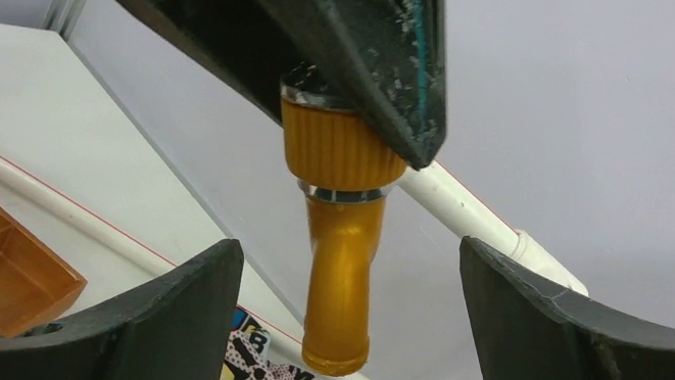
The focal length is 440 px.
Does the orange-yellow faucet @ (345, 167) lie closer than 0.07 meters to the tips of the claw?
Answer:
yes
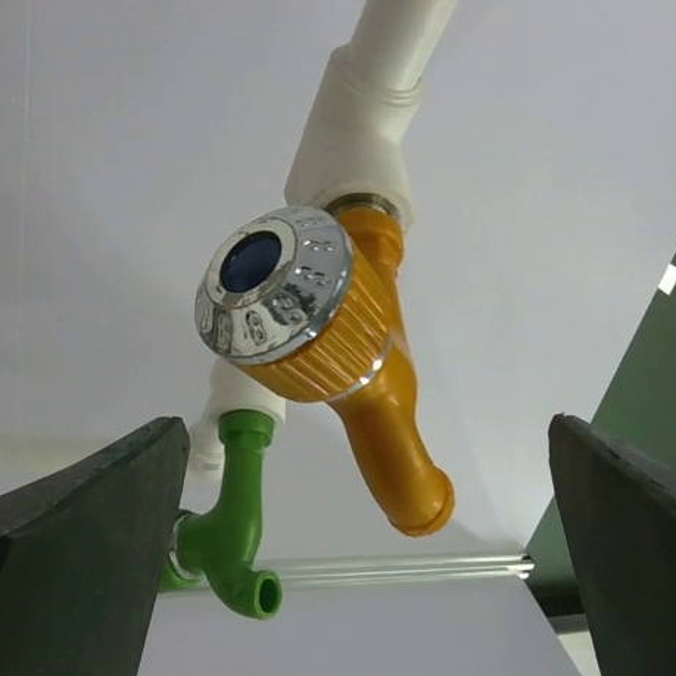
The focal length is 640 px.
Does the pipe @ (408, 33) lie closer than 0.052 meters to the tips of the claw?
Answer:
no
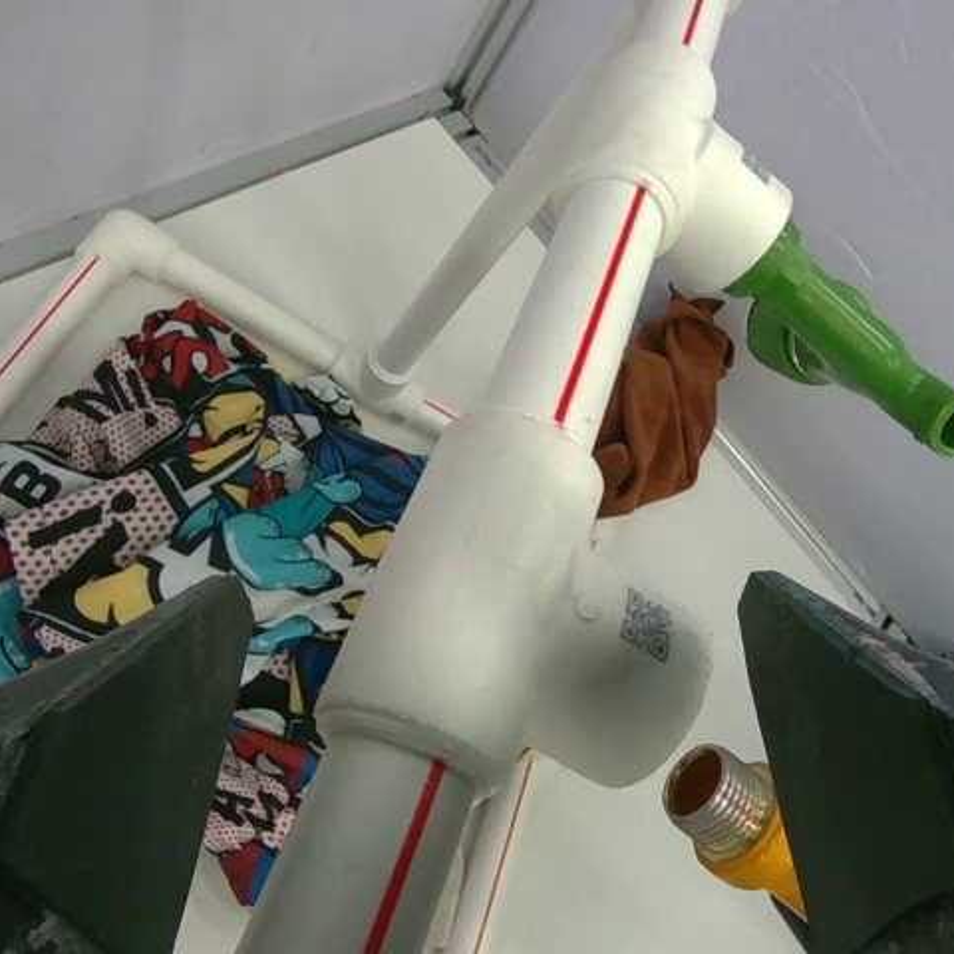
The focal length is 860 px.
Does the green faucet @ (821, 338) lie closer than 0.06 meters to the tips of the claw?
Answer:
no
